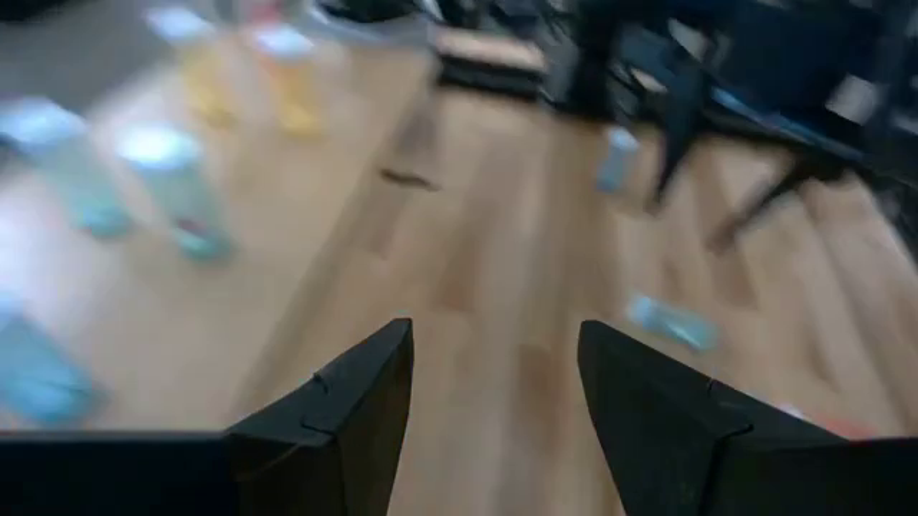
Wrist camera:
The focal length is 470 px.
What is the forward (approach-axis) distance from the jaw tips to the small bottle at (46, 131)? A rough figure will do.
4 inches

What is the forward (approach-axis) distance from the jaw tips to the cap at (158, 149)? A rough figure will do.
4 inches

lateral offset of the small bottle at (46, 131) from the gripper fingers? A rough figure will do.
left 7 inches

